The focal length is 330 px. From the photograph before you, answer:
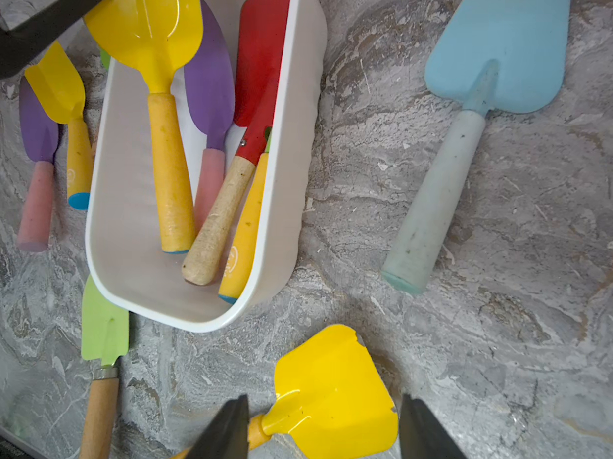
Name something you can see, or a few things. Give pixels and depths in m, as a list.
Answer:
- light blue trowel (502, 37): 0.188 m
- square yellow shovel (334, 428): 0.220 m
- white storage box (112, 223): 0.271 m

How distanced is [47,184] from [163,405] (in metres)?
0.272

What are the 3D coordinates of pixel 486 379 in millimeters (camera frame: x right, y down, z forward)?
(104, 81, 185)

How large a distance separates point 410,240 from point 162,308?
0.540ft

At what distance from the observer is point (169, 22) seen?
0.206 meters

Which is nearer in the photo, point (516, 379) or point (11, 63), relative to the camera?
point (11, 63)

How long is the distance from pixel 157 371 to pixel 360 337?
19.8 cm

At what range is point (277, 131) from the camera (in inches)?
7.36

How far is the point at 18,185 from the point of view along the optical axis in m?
0.453

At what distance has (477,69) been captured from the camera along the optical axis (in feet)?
0.647

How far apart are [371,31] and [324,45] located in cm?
3.6

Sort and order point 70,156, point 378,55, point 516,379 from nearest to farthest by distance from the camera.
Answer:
point 516,379 → point 378,55 → point 70,156

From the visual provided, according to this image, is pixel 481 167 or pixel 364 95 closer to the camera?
pixel 481 167

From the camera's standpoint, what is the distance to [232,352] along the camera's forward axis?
27.2 centimetres

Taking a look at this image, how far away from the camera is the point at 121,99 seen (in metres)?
0.268

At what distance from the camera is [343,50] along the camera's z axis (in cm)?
24.5

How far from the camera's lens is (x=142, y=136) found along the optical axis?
0.278 metres

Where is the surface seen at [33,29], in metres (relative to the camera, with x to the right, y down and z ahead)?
(-0.130, -0.089, 0.166)
